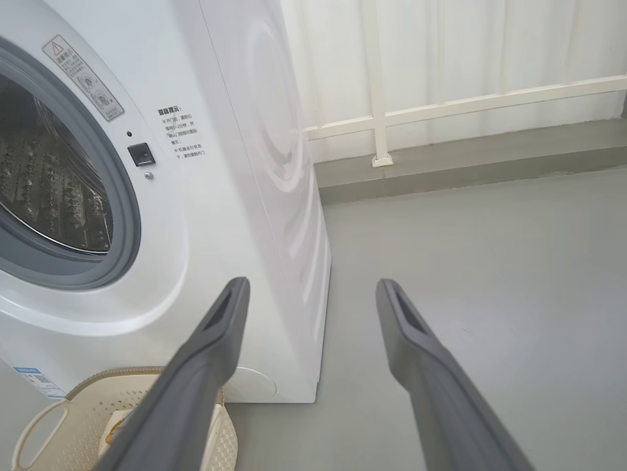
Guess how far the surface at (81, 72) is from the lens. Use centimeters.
29.4 cm.
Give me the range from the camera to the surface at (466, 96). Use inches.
44.4 in.
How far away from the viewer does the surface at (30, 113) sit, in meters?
0.646 m.
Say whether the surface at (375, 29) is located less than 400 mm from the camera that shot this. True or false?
False.
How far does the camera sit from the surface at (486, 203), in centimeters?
98.3 cm.
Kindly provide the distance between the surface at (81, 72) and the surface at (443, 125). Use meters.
1.226 m.
